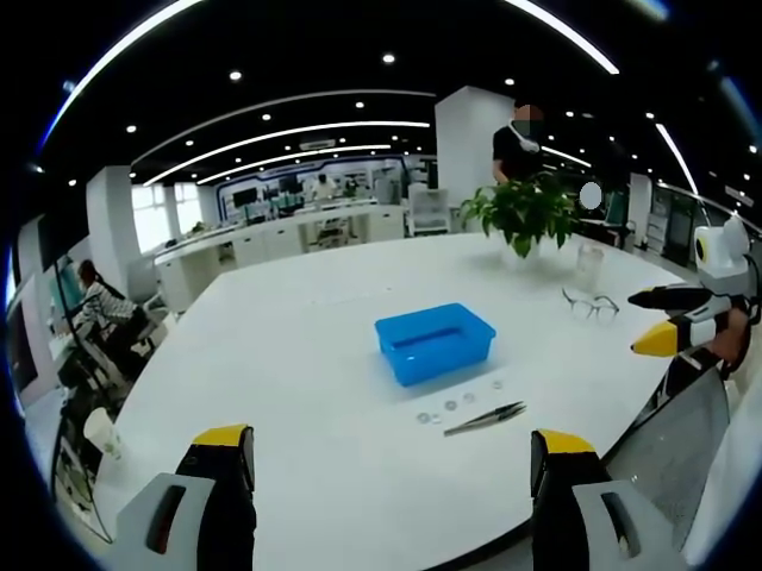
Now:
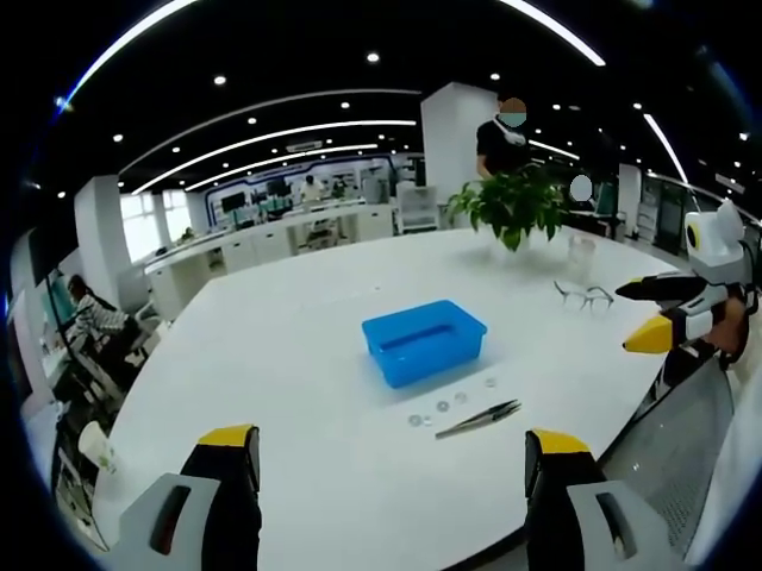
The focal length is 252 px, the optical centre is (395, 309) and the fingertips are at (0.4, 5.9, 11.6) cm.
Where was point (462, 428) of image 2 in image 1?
[469, 427]
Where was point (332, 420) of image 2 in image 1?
[342, 416]
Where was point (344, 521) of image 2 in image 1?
[349, 514]
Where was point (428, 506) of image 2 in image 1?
[433, 501]
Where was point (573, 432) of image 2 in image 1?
[578, 433]
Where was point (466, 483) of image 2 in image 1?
[471, 480]
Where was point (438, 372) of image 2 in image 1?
[447, 373]
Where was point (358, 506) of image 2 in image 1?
[365, 499]
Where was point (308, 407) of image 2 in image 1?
[317, 402]
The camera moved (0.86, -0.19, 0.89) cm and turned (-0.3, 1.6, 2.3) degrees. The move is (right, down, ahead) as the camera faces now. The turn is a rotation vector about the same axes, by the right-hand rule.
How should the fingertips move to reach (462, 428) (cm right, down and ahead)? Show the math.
Same point in image 1: (469, 427)
Lens distortion: too large to triangulate
Depth: about 27.3 cm
Right of the camera: about 8.1 cm
Down from the camera: about 14.4 cm
Offset = (right, down, depth) - fingertips = (8.1, 14.4, 27.3) - (0.4, 5.9, 11.6) = (7.7, 8.5, 15.7) cm
Is that point where the fingertips would close? no
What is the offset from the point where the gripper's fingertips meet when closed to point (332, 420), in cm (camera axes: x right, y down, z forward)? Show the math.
Same point in image 1: (342, 416)
Lens distortion: small
Without the rotation = (342, 416) rotated by (0.3, -1.6, -2.3) degrees = (339, 417)
Parallax in x = 339 - 332 = 7 px, too small to triangulate
Depth: about 29.8 cm
Right of the camera: about -8.2 cm
Down from the camera: about 14.4 cm
Offset = (right, down, depth) - fingertips = (-8.2, 14.4, 29.8) - (0.4, 5.9, 11.6) = (-8.6, 8.5, 18.2) cm
Is that point where the fingertips would close? no
